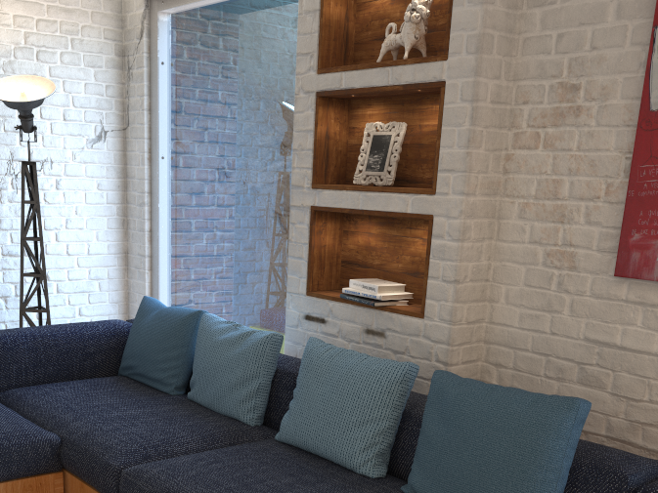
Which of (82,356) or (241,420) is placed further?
(82,356)

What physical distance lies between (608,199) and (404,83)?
2.83 ft

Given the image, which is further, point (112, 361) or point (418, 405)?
point (112, 361)

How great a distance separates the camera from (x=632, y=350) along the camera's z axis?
277 centimetres

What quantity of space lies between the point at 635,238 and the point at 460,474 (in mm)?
909

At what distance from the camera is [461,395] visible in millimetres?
2558

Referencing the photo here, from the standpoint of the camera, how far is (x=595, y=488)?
91.4 inches

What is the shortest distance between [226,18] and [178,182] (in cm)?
91

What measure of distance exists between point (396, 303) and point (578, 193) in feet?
2.62

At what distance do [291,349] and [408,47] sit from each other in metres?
1.31

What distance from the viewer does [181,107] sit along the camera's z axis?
494 cm

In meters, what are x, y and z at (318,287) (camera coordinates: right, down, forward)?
(-0.05, 0.18, 3.73)

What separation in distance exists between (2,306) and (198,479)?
2.60 metres

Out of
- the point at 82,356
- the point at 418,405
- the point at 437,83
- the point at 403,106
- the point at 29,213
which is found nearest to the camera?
the point at 418,405

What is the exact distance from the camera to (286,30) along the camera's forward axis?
422 centimetres

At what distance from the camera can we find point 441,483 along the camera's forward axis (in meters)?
2.50

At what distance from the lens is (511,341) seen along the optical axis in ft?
10.2

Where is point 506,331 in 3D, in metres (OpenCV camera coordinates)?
(0.64, 0.31, 3.13)

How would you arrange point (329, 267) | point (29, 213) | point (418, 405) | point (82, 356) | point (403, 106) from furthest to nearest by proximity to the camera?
point (29, 213)
point (82, 356)
point (329, 267)
point (403, 106)
point (418, 405)

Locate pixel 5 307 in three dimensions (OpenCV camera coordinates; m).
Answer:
(-1.84, 0.33, 4.80)

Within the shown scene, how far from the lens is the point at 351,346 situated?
3.50 m

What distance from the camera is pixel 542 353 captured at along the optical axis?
3.02 m
